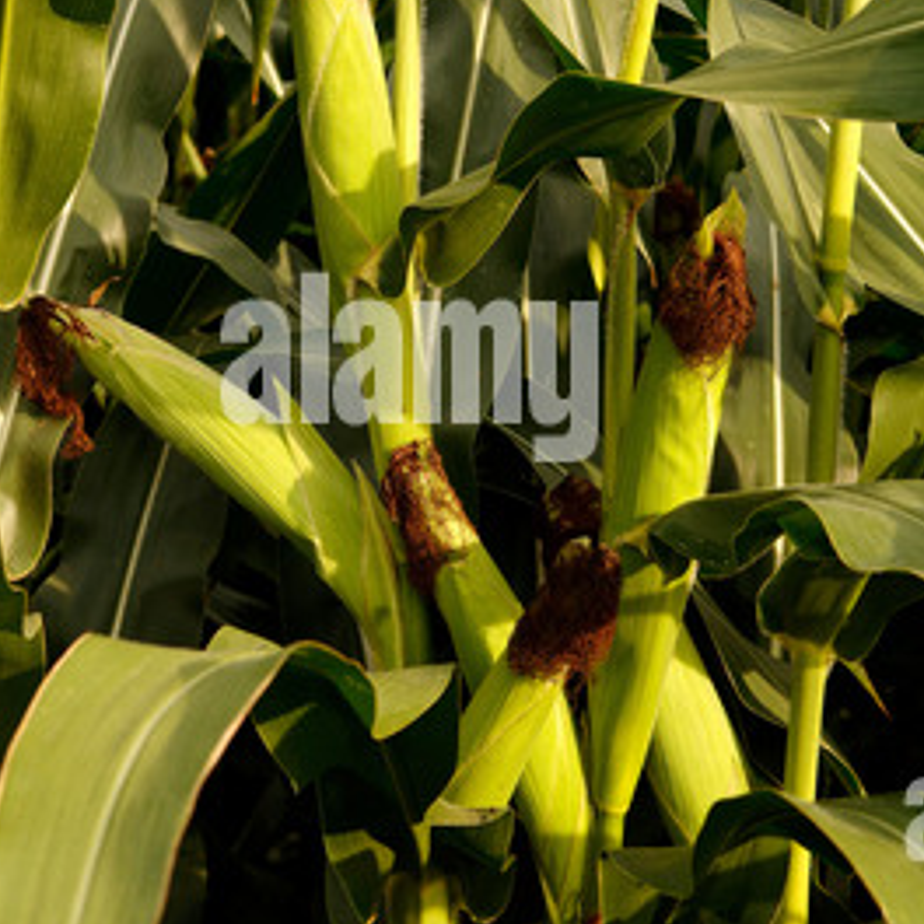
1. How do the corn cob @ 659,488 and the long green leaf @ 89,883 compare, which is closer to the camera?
The long green leaf
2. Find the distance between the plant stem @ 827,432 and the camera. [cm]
111.6 cm
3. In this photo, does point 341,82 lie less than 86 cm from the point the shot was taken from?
No
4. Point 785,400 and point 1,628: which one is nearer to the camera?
Point 1,628
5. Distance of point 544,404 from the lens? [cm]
126.6 cm
